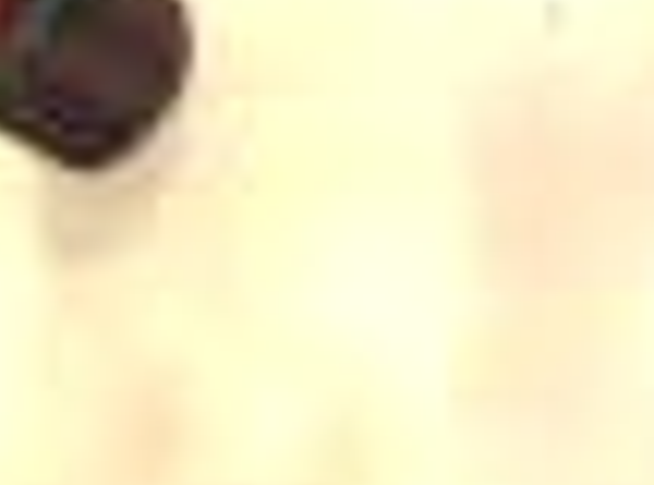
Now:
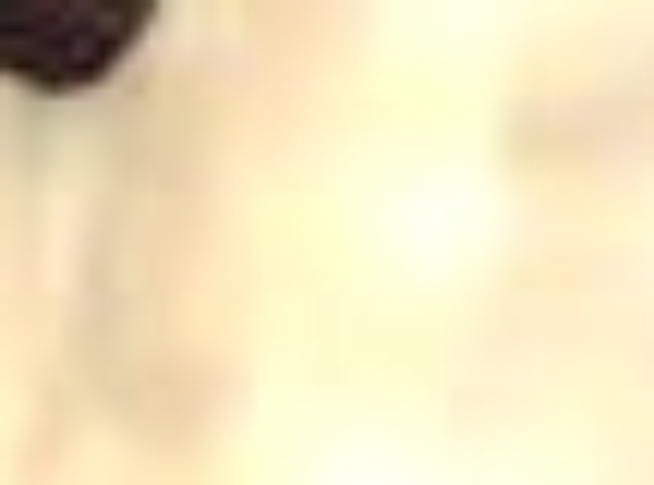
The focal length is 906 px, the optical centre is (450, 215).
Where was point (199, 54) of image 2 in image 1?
[207, 146]
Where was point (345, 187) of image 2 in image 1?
[347, 283]
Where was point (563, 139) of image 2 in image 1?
[544, 248]
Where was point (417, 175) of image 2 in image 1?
[415, 275]
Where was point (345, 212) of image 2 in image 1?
[346, 305]
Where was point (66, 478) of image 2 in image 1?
out of view
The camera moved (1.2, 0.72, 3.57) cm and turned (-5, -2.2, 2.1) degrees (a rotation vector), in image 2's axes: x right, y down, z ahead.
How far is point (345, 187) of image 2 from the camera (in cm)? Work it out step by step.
Same point in image 1: (347, 283)
Lens distortion: small
Without the rotation = (347, 283) rotated by (5, 2.2, -2.1) degrees = (383, 207)
Disparity in x = 383 − 345 = 38 px
Pixels from centre = 383 − 450 = -67 px
Depth = (focal length × move right − pixels from centre × move ahead) / disparity = (906 × 1.2 − (-67) × 3.57) / 38 = (1087.2 − (-239.19)) / 38 = 1326.39 / 38 = 34.9 cm
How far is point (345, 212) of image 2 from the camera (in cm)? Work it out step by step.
Same point in image 1: (346, 305)
Lens distortion: small
Without the rotation = (346, 305) rotated by (5, 2.2, -2.1) degrees = (383, 229)
Disparity in x = 383 − 345 = 38 px
Pixels from centre = 383 − 450 = -67 px
Depth = (focal length × move right − pixels from centre × move ahead) / disparity = (906 × 1.2 − (-67) × 3.57) / 38 = (1087.2 − (-239.19)) / 38 = 1326.39 / 38 = 34.9 cm
